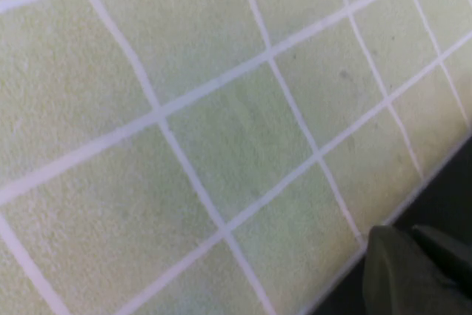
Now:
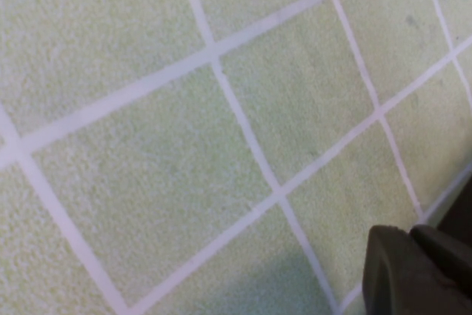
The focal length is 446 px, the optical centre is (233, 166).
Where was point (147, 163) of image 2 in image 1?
[100, 210]
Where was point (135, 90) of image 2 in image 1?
[90, 149]
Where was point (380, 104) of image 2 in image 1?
[318, 148]
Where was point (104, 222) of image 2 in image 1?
[63, 262]
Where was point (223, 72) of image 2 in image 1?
[169, 129]
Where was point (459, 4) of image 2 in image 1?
[392, 55]
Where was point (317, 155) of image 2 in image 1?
[259, 195]
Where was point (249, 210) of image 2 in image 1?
[196, 246]
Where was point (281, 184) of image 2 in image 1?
[226, 222]
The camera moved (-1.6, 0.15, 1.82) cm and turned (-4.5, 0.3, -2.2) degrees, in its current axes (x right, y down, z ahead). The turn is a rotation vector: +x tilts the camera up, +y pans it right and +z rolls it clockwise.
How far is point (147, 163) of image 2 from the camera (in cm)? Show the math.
Same point in image 1: (100, 210)
Lens distortion: small
With the camera's turn undone = (100, 210) rotated by (4.5, -0.3, 2.2) degrees = (97, 170)
Disparity in x = 97 − 147 = -50 px
Pixels from centre = 97 − 233 = -136 px
Depth = (focal length × move right − pixels from centre × move ahead) / disparity = (446 × (-1.6) − (-136) × 1.82) / (-50) = (-713.6 − (-247.52)) / (-50) = -466.08 / (-50) = 9.3 cm
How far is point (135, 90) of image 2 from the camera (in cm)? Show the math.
Same point in image 1: (90, 149)
Lens distortion: small
With the camera's turn undone = (90, 149) rotated by (4.5, -0.3, 2.2) degrees = (88, 108)
Disparity in x = 88 − 135 = -47 px
Pixels from centre = 88 − 233 = -145 px
Depth = (focal length × move right − pixels from centre × move ahead) / disparity = (446 × (-1.6) − (-145) × 1.82) / (-47) = (-713.6 − (-263.9)) / (-47) = -449.7 / (-47) = 9.6 cm
